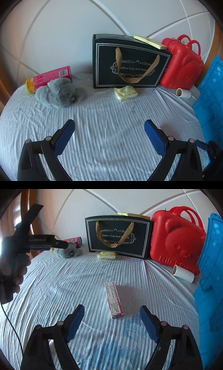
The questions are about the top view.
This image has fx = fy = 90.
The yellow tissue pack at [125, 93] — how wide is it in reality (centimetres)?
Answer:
Probably around 4.9 centimetres.
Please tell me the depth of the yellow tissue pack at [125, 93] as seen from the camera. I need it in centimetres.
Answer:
The camera is 29.3 centimetres from the yellow tissue pack at [125, 93].
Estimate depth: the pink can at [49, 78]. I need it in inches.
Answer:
The depth is 10.3 inches.
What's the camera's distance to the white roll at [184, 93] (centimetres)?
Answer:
The camera is 31.9 centimetres from the white roll at [184, 93].
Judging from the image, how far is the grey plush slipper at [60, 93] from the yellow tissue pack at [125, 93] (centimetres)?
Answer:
I get 21.1 centimetres.
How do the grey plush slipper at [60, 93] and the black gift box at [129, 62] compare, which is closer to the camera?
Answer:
Going with the grey plush slipper.
